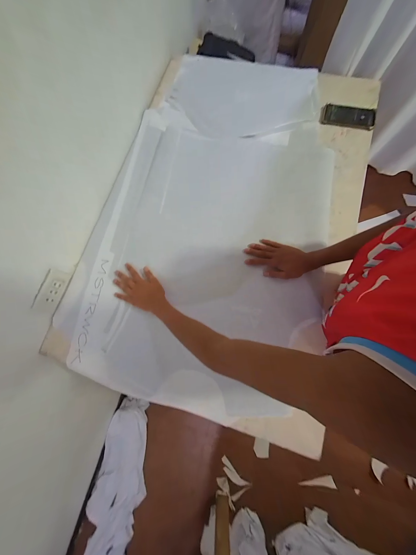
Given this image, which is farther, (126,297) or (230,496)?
(230,496)

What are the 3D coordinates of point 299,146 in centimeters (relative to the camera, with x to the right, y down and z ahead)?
(30.0, -43.2, 62.4)

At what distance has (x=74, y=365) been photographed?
54.2 centimetres

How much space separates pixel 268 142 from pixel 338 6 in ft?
4.167

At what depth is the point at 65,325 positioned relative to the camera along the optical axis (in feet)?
1.820

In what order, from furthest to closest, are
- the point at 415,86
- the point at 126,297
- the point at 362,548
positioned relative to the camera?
1. the point at 362,548
2. the point at 415,86
3. the point at 126,297

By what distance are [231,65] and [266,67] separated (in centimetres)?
13.5

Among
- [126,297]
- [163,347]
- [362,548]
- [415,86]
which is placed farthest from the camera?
[362,548]

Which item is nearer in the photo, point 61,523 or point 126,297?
point 126,297

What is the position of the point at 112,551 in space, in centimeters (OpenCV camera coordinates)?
(-55.0, 158.0, 109.4)

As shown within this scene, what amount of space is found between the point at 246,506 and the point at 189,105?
203.3 centimetres

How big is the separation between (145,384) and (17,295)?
15.54 inches

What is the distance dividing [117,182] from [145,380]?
611 millimetres

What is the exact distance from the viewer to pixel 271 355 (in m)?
0.266

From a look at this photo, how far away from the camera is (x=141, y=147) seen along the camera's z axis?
26.66 inches

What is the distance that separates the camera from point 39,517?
1.052 meters

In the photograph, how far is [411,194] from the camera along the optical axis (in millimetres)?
1471

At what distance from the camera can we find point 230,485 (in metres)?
1.132

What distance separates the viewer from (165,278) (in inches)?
22.21

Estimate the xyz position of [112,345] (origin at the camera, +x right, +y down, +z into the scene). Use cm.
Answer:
(-26.1, 18.6, 51.7)

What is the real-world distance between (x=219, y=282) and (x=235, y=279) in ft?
0.159

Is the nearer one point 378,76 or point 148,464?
point 378,76

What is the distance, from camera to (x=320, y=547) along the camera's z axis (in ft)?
3.486
